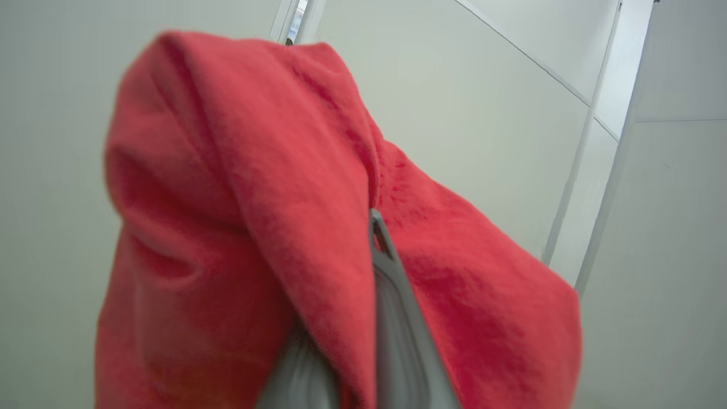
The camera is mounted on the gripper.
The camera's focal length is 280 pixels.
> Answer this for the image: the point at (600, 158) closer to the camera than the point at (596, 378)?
no
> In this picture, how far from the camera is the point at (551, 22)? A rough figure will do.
0.82 metres
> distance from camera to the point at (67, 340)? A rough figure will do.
0.46 metres
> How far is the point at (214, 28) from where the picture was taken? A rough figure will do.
0.48 metres
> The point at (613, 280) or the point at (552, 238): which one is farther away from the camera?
the point at (552, 238)
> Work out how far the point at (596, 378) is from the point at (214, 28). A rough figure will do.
1.34 metres
